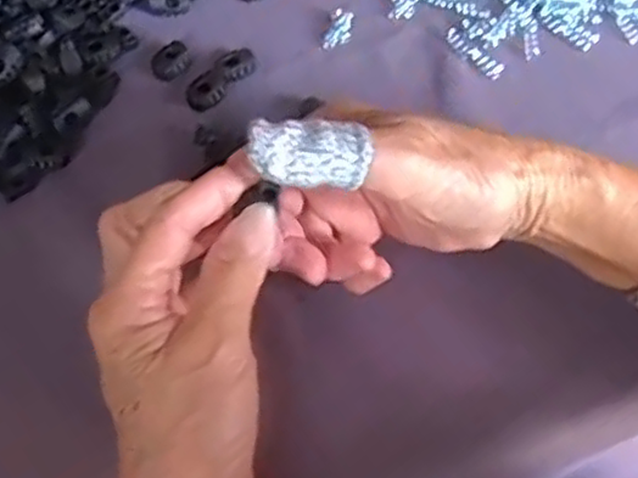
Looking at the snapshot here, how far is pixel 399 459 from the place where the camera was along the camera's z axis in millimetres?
355

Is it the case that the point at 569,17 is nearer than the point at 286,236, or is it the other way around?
the point at 286,236

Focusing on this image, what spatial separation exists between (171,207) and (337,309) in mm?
113

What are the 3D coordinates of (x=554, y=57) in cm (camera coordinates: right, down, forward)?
(13.0, -10.0, 43.1)

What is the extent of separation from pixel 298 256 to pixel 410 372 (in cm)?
8.6

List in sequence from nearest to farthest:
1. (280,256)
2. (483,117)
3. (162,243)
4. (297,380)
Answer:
(162,243), (280,256), (297,380), (483,117)

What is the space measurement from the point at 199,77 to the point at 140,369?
0.625 feet

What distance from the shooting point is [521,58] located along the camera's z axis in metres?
0.43

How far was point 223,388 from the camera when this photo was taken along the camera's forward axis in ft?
0.87

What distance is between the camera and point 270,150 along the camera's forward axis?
260mm

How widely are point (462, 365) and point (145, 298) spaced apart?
0.525 ft

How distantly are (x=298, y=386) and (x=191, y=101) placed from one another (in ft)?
0.51

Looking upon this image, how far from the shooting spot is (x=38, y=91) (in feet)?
1.22

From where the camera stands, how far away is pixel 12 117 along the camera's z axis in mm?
370

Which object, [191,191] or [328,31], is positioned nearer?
[191,191]

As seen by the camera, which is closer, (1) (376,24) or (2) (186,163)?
(2) (186,163)

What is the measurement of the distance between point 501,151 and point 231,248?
0.352 ft

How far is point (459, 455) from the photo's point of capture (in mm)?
358

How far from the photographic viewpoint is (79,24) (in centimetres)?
40.5

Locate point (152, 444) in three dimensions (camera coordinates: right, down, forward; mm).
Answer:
(-56, 69, 255)

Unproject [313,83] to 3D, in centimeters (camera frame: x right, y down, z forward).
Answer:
(-0.3, -8.3, 41.2)

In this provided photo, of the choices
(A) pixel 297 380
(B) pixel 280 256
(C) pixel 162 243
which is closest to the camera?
(C) pixel 162 243

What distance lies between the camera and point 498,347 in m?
0.36
